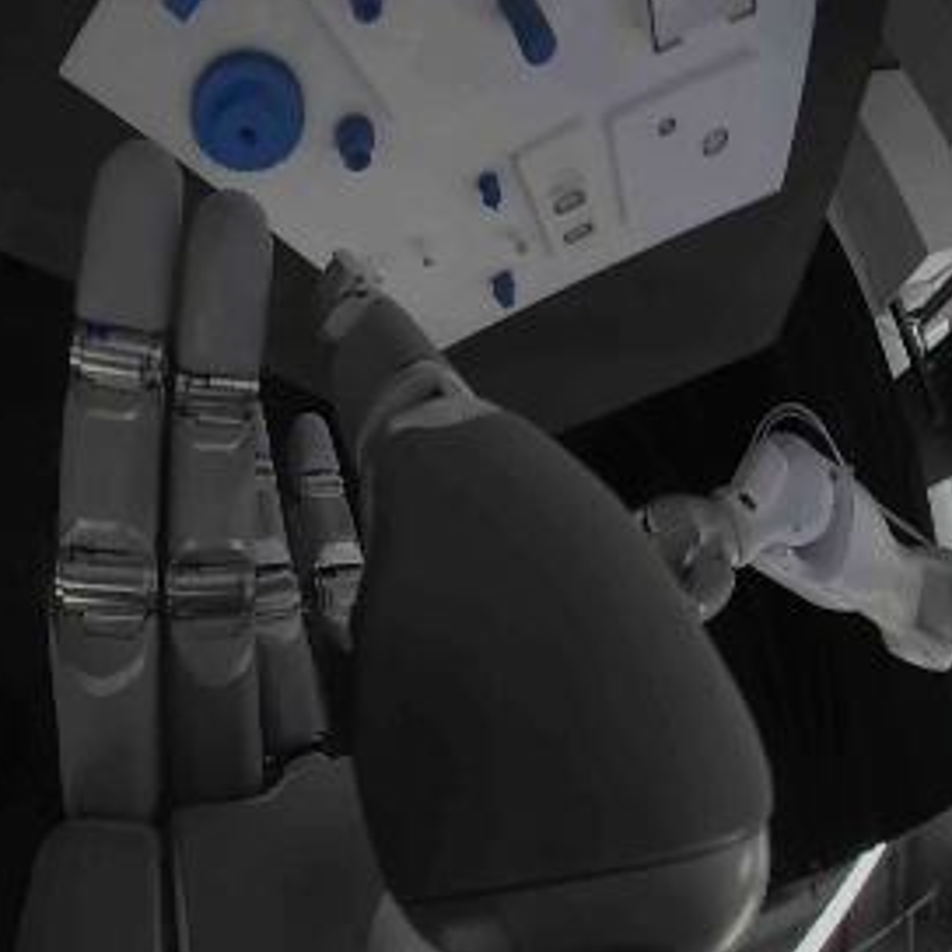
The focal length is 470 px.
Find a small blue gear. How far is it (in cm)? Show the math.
Pixel: (246, 106)
Edge pixels: (246, 50), (246, 169)
Size in the image = 169 − 50 = 119 px
Real size ≈ 5.3 cm
Distance = focal length × real size ÷ size in the image = 470 × 5.3 ÷ 119 = 20.9 cm
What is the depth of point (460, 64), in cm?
20.7
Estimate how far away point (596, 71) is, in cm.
23.1
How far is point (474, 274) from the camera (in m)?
0.387
